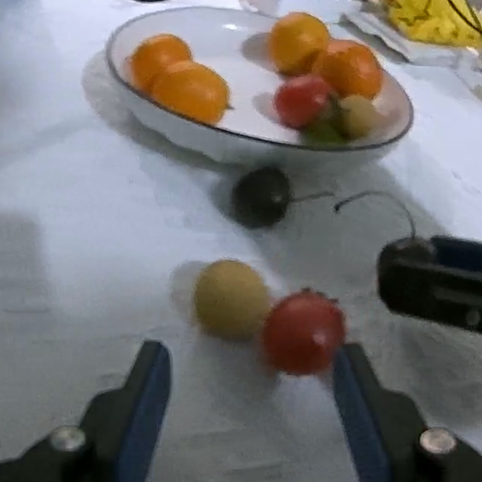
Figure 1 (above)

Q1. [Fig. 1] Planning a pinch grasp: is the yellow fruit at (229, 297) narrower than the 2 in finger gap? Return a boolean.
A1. true

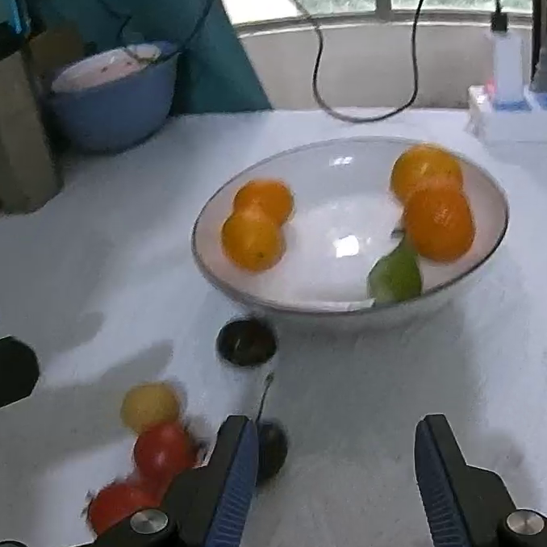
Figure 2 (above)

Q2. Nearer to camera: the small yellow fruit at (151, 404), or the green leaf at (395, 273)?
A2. the small yellow fruit

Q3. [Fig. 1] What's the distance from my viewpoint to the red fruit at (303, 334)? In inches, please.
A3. 5.4 in

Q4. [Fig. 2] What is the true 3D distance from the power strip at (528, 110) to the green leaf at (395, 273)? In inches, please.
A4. 8.6 in

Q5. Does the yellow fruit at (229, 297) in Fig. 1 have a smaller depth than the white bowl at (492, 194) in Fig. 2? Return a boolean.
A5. true

